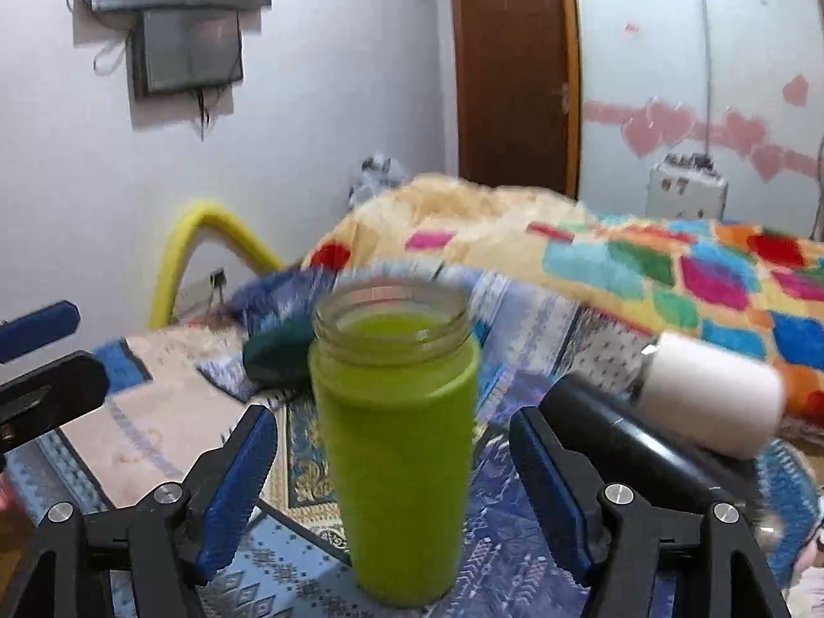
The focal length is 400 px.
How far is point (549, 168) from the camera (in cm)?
244.6
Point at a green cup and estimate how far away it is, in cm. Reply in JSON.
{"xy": [393, 356], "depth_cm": 12.0}
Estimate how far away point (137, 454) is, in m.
0.298
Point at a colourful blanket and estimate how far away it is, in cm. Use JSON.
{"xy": [678, 266], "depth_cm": 61.7}
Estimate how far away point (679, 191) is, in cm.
129.2
